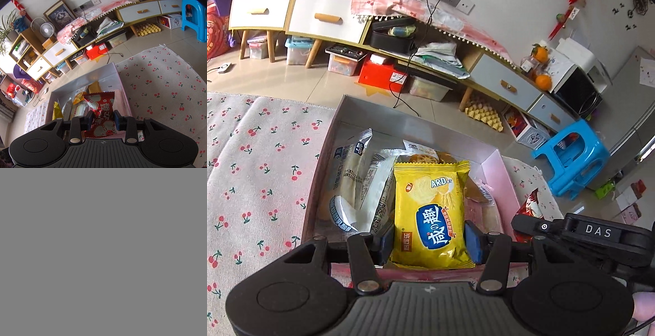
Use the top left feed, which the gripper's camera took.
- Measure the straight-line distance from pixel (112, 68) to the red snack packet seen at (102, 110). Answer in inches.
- Straight line: 7 inches.
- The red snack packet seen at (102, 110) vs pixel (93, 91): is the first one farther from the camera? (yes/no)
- no
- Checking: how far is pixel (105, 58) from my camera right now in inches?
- Pixel (105, 58) sits about 37 inches away.
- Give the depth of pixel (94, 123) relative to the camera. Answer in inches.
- That's 5 inches.
